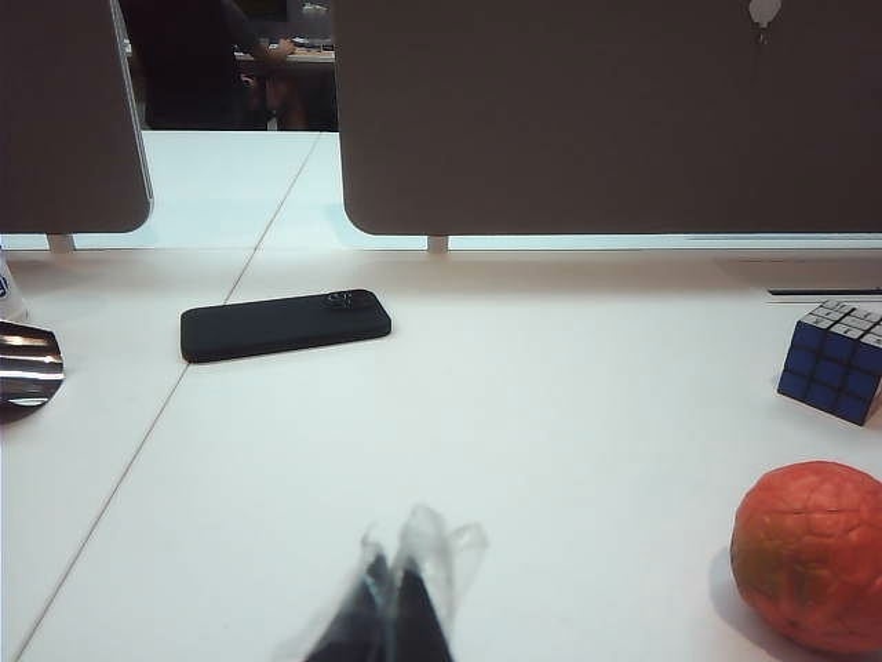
With the gripper held still, would the orange-red fruit near (812, 556) need to move right to line up with it? (Y/N) N.
What sideways direction in this view does the cube near (834, 359) need to be moved for it to be in line with the gripper? left
Picture-wise, does getting the orange-red fruit near (812, 556) to the cube near (834, 359) require moving it down or up? up
If the orange-red fruit near (812, 556) were pushed to the cube near (834, 359), would it move closer to the viewer or farther from the viewer? farther
